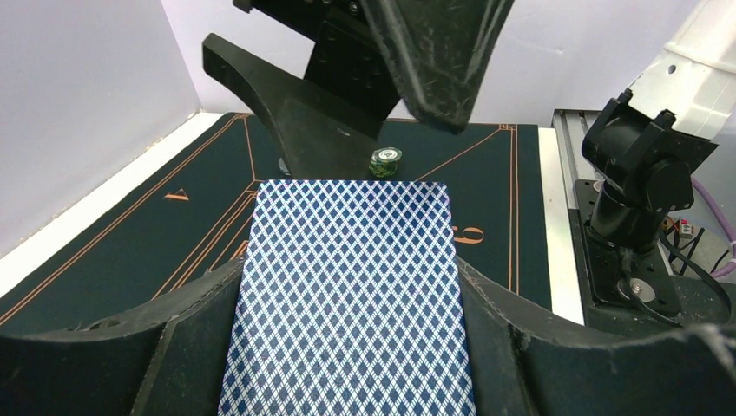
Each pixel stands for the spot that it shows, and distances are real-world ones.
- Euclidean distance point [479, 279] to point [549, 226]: 0.375 m
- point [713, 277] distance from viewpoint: 0.357 m
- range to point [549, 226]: 0.436 m
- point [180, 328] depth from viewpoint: 0.079 m
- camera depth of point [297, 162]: 0.172 m
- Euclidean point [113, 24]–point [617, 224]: 0.799 m
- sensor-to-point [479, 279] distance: 0.107 m
